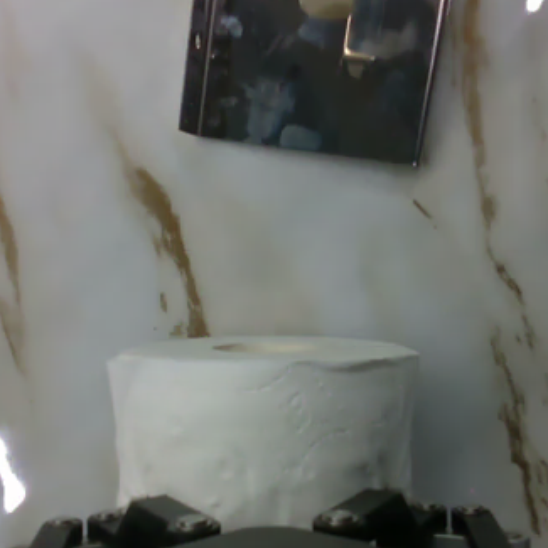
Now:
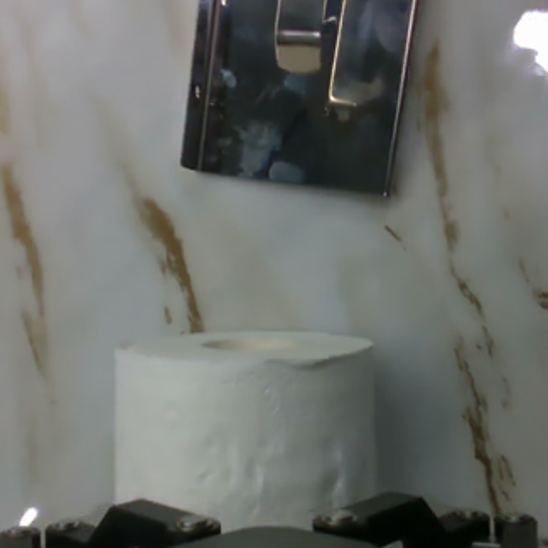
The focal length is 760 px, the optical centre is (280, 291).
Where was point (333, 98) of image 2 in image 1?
[348, 52]
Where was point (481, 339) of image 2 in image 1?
[520, 330]
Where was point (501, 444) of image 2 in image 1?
[541, 446]
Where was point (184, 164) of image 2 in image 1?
[182, 128]
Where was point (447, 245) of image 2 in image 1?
[484, 222]
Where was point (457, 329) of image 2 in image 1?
[494, 319]
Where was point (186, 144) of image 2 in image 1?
[184, 104]
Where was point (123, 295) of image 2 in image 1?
[113, 279]
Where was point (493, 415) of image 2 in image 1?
[532, 414]
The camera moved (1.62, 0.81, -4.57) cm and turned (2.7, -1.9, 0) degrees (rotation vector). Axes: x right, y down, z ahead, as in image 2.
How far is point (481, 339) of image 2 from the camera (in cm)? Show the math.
In image 1: (520, 330)
Lens distortion: small
With the camera's turn undone = (520, 330) rotated by (-2.7, 1.9, 0) degrees = (549, 367)
Disparity in x = 549 - 481 = 68 px
Pixels from centre = 549 - 280 = 269 px
Depth = (focal length * move right - pixels from centre * move ahead) / disparity = (760 * 1.62 - 269 * (-4.57)) / 68 = (1231.2 - (-1229.33)) / 68 = 2460.53 / 68 = 36.2 cm
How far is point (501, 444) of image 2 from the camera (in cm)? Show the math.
In image 1: (541, 446)
Lens distortion: small
With the camera's turn undone = (541, 446) rotated by (-2.7, 1.9, 0) degrees = (573, 486)
Disparity in x = 573 - 501 = 72 px
Pixels from centre = 573 - 280 = 293 px
Depth = (focal length * move right - pixels from centre * move ahead) / disparity = (760 * 1.62 - 293 * (-4.57)) / 72 = (1231.2 - (-1339.01)) / 72 = 2570.21 / 72 = 35.7 cm
